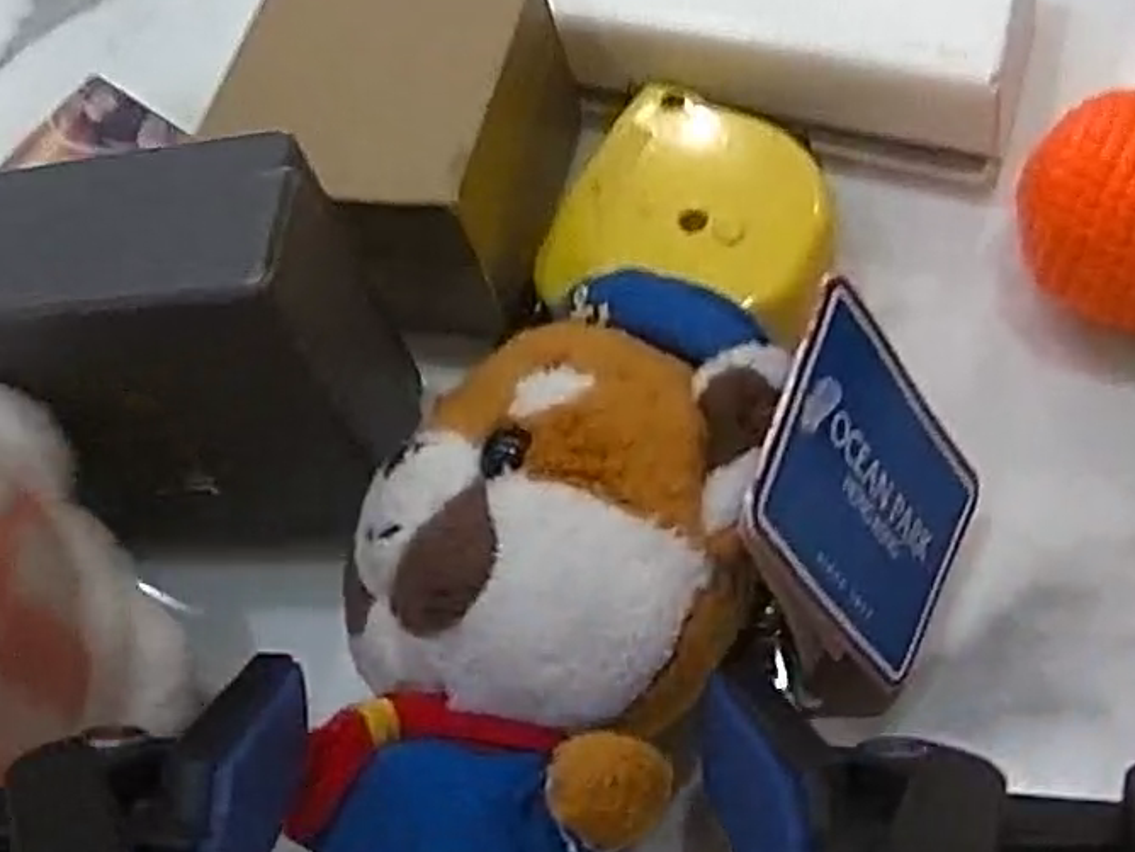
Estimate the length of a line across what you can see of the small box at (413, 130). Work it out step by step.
Actual span ≈ 6.9 cm
Edge pixels: (232, 66), (562, 183)
Apparent span = √((562 - 232)² + (183 - 66)²) = 350 px
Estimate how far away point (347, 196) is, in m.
0.22
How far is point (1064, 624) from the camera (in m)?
0.20
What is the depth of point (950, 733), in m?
0.19
